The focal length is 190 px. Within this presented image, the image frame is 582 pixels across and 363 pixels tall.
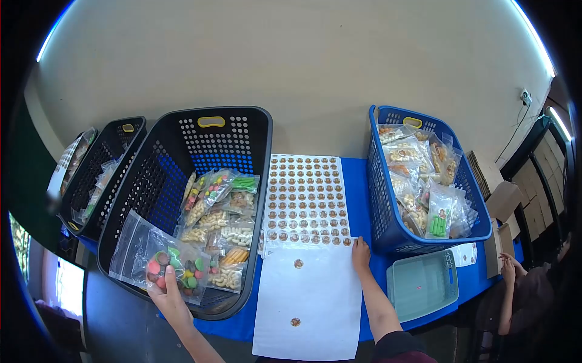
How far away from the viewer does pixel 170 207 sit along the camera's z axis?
600 millimetres

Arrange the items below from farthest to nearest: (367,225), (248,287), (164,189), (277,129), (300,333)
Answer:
1. (277,129)
2. (367,225)
3. (164,189)
4. (300,333)
5. (248,287)

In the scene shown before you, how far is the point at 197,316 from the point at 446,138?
3.395 feet

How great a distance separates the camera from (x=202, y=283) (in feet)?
0.842

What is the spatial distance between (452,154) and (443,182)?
0.429ft

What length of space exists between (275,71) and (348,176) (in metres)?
0.582

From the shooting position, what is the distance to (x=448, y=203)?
42.9 centimetres

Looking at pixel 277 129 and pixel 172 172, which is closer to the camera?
pixel 172 172

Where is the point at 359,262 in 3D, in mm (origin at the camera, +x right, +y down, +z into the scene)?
(210, 254, 537)

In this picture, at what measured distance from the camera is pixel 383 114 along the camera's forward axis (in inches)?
25.73

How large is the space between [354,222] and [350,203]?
85 mm

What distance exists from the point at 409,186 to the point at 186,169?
84.3 cm

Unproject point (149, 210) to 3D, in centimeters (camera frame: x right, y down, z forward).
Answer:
(-48.8, 8.9, 48.5)

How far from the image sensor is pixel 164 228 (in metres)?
0.555

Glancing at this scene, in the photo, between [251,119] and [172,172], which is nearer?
[251,119]

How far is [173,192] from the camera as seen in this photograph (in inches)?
24.76

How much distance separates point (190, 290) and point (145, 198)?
0.422 metres

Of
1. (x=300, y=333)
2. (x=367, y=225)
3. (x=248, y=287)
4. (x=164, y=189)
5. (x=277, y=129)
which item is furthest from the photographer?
(x=277, y=129)

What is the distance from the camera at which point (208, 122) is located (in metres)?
0.544

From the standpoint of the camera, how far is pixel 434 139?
65.6cm

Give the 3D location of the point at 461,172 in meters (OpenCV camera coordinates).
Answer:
(0.689, -0.047, 0.528)

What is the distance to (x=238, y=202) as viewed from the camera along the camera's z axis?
661 mm

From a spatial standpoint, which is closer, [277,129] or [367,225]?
[367,225]
